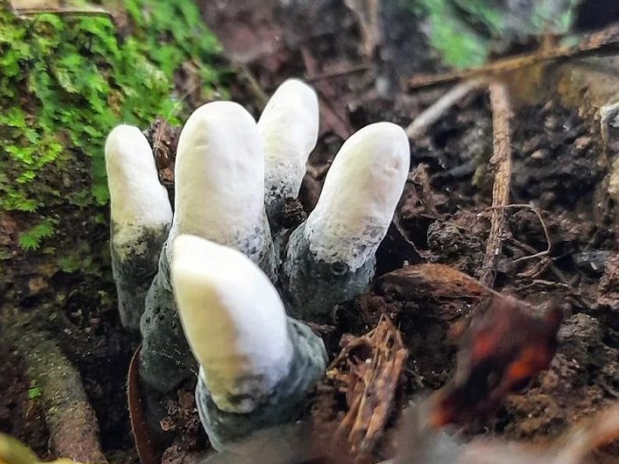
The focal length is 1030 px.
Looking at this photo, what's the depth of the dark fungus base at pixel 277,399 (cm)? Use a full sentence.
The dark fungus base at pixel 277,399 appears at a camera distance of 16.2 centimetres.
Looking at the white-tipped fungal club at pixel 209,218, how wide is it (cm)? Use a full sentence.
Measured across, the white-tipped fungal club at pixel 209,218 comes to 1.6 centimetres.
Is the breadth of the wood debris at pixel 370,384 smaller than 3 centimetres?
Yes.
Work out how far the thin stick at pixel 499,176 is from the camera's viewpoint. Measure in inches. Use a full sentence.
From the viewpoint of this photo, the thin stick at pixel 499,176 is 9.0 inches away.
